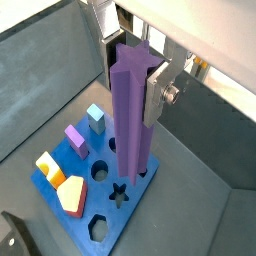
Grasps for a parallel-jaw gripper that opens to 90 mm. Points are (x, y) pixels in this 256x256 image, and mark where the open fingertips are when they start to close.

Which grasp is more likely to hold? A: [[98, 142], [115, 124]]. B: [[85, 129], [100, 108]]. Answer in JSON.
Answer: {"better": "B", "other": "misses"}

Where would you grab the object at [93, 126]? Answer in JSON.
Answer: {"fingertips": [[88, 131], [104, 112]]}

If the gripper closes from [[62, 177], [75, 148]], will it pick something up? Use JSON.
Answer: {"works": false, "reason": "finger_hits_object"}

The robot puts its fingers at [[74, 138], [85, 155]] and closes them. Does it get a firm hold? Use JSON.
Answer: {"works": false, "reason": "finger_hits_object"}

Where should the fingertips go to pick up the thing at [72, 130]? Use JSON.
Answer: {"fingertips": [[70, 152], [83, 136]]}

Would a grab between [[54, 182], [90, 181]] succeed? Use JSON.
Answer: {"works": false, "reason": "slips"}

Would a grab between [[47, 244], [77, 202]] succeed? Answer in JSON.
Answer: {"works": false, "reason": "finger_hits_object"}

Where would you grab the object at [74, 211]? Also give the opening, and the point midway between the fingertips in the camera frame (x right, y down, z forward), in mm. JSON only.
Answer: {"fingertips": [[60, 214], [88, 178]], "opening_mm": 77, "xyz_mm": [-108, 110, 338]}

